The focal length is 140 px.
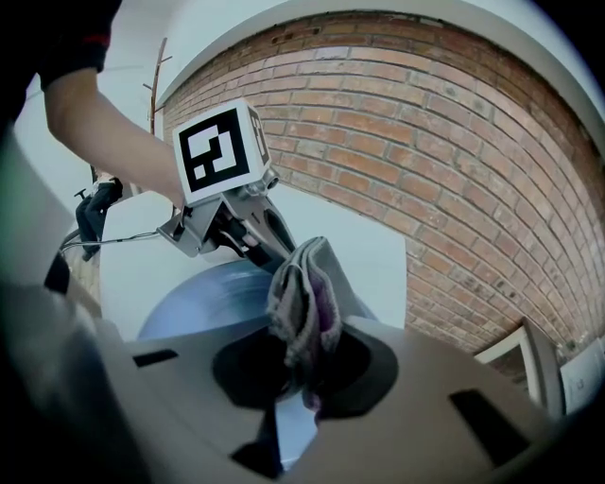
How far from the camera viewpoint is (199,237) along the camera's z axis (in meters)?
0.107

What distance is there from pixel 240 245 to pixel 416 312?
70.5 centimetres

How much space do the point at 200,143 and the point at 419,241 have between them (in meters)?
0.536

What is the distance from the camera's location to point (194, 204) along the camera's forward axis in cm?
9.2

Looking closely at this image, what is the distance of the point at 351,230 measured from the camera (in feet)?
1.204

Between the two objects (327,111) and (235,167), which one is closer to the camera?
(235,167)

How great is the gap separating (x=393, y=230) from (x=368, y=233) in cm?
12.3

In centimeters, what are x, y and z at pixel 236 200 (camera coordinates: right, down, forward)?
(-5.4, -3.3, 10.5)

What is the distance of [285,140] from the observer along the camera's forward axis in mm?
472

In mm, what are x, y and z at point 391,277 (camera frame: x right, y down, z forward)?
(170, 69, 250)

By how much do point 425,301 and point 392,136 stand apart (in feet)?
1.922

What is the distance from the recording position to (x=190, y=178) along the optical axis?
8.4 centimetres

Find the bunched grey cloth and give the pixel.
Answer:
[304,294]

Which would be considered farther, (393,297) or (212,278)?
(393,297)

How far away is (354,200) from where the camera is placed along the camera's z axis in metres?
0.445

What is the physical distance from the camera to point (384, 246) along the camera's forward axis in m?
0.335

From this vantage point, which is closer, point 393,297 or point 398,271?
point 393,297

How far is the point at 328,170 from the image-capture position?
44.6 centimetres
